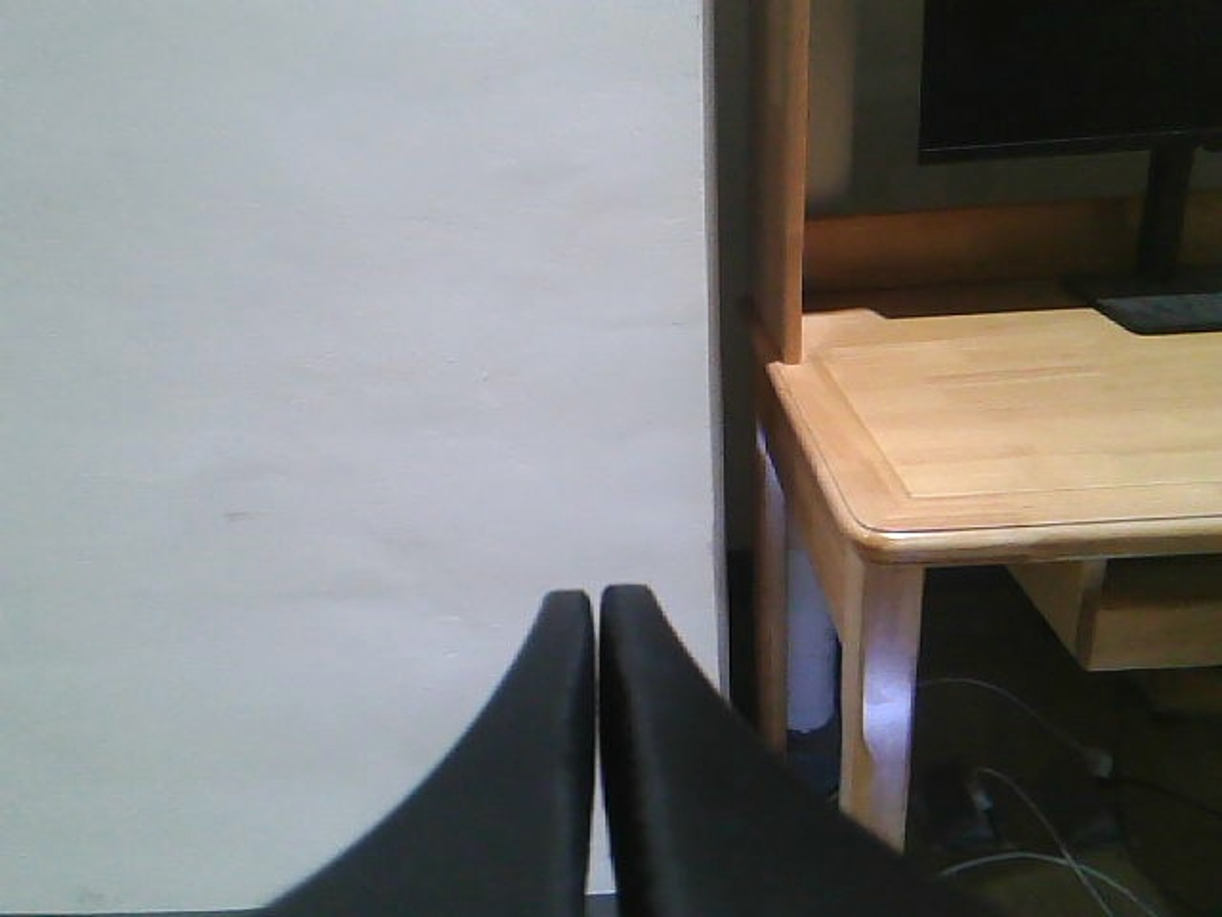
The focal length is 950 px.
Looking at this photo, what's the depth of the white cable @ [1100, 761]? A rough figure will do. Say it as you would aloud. One thousand two hundred ninety-five millimetres.
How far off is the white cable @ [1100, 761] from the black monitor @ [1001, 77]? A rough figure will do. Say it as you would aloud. Nine hundred fifty-six millimetres.
